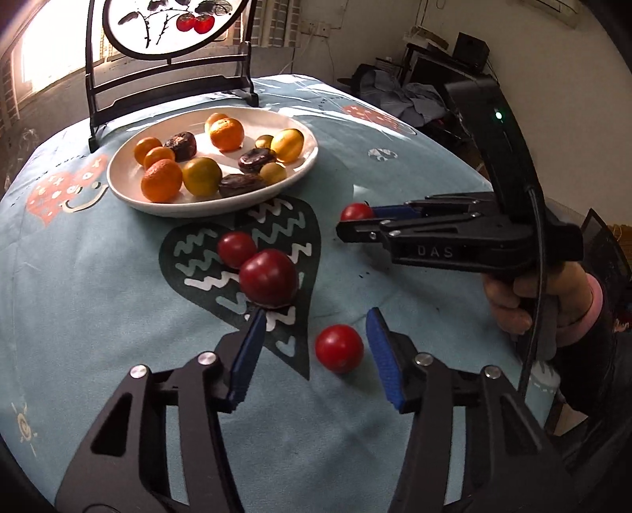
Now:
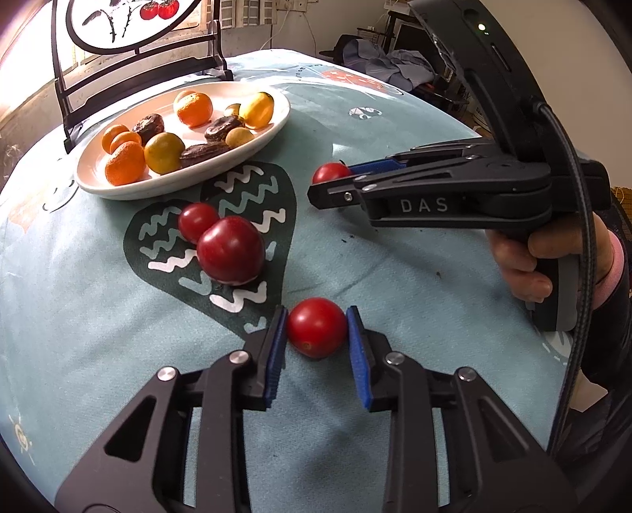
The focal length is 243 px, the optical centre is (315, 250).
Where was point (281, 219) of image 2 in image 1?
[308, 253]
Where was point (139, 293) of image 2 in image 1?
[175, 306]
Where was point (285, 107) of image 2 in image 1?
[314, 146]
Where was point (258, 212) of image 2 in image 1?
[287, 244]
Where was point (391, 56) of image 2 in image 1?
[406, 89]
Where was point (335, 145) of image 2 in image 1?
[355, 186]
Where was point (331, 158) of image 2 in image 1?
[354, 198]
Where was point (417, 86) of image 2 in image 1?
[429, 122]
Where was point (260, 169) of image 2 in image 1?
[289, 203]
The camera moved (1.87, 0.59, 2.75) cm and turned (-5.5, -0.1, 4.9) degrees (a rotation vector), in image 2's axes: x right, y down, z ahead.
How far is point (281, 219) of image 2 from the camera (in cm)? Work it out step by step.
Match in image 1: (308, 253)
Lens distortion: small
Corrected for the turn = (308, 253) rotated by (5.5, 0.1, -4.9) degrees = (308, 230)
Parallax in x = 308 - 281 = 27 px
Pixels from centre = 308 - 315 = -7 px
Depth = (focal length · move right - pixels from centre · move ahead) / parallax = (243 · 1.87 - (-7) · 2.75) / 27 = (454.41 - (-19.25)) / 27 = 473.66 / 27 = 17.5 cm
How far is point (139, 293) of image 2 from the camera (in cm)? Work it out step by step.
Match in image 1: (175, 306)
Lens distortion: too large to triangulate
Depth ≈ 12.7 cm
